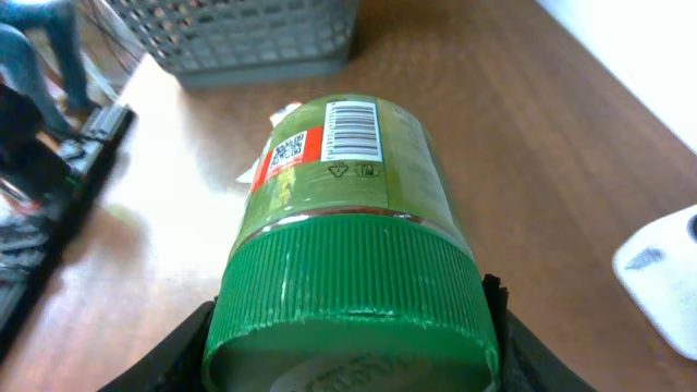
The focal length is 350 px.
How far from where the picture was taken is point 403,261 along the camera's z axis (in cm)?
6.9

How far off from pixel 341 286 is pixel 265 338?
0.056ft

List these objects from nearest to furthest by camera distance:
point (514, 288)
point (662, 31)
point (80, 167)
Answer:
point (514, 288) → point (662, 31) → point (80, 167)

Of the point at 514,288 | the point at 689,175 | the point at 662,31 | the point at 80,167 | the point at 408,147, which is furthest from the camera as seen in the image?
the point at 80,167

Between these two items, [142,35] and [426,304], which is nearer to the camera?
[426,304]

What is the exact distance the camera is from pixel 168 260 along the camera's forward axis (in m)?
0.40

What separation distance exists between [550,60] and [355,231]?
57.2 centimetres

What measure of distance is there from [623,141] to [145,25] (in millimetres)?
678

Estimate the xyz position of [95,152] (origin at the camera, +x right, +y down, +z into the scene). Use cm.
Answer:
(-37.4, -6.3, 52.4)

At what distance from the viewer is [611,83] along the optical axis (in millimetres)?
459

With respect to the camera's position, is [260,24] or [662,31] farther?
[260,24]

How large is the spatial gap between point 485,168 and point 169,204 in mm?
398

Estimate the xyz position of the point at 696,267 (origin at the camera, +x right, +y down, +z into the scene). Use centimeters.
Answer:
(23.8, 4.9, 23.8)

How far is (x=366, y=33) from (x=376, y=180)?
26.09 inches

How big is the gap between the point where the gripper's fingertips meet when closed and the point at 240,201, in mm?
371

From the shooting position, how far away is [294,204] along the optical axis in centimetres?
8.0

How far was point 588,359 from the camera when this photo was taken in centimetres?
26.6

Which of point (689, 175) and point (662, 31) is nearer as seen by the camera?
point (689, 175)

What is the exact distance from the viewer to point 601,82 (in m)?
0.46

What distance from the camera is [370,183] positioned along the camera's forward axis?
83mm

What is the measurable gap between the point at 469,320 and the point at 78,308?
17.93 inches

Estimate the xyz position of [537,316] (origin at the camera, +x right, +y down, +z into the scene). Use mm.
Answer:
(160, 101, 293)

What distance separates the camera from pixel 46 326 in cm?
37.5

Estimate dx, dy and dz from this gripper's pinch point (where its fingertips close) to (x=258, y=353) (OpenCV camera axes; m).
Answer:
(-0.017, -0.004, -0.027)

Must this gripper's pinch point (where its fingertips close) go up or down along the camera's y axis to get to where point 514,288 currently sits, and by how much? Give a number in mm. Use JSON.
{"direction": "down", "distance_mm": 48}

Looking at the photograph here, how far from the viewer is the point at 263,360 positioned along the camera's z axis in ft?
0.23

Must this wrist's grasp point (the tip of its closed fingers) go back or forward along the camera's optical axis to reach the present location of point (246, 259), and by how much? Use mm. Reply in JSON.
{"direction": "back", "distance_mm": 18}
